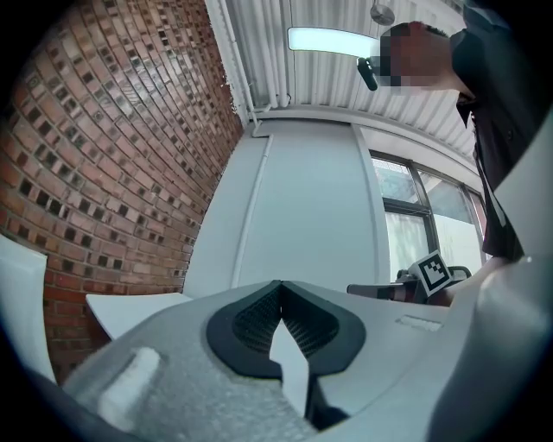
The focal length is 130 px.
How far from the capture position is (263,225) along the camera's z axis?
2.927 ft

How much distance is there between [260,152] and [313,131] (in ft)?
2.12

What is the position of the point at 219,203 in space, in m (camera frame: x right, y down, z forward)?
(-0.481, -0.123, 1.007)

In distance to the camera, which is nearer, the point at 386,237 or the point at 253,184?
the point at 386,237

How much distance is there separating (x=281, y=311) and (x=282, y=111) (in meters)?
1.81

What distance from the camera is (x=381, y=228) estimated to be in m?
0.76

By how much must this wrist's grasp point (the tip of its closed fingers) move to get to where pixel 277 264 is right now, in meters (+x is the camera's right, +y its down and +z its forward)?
(-0.010, 0.233, 0.670)

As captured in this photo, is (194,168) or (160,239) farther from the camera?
(194,168)

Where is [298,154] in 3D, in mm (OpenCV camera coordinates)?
(188, -597, 1132)

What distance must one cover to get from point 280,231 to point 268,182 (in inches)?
16.80

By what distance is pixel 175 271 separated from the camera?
2.307ft

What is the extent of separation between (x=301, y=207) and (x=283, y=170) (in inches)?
15.02

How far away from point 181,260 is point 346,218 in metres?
1.18

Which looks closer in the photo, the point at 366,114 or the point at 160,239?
the point at 160,239

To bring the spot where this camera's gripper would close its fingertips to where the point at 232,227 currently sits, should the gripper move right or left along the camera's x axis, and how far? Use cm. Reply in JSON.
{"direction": "left", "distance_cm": 33.4}

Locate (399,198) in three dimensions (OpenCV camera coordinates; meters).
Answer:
(1.396, -0.233, 1.177)

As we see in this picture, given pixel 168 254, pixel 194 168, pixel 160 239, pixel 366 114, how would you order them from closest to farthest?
pixel 160 239 → pixel 168 254 → pixel 194 168 → pixel 366 114

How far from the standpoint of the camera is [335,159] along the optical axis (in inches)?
42.11

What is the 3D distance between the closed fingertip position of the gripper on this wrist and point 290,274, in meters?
0.70

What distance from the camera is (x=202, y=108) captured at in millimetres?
697

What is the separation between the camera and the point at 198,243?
88.7cm

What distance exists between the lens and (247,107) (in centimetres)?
131.3

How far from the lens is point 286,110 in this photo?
1292mm

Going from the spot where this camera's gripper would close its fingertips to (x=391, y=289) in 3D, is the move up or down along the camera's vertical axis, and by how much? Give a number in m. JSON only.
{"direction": "down", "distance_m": 0.065}

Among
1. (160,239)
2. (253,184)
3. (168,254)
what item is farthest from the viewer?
(253,184)

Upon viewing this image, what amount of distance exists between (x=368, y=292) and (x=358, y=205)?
0.84m

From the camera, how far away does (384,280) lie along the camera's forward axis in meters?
0.63
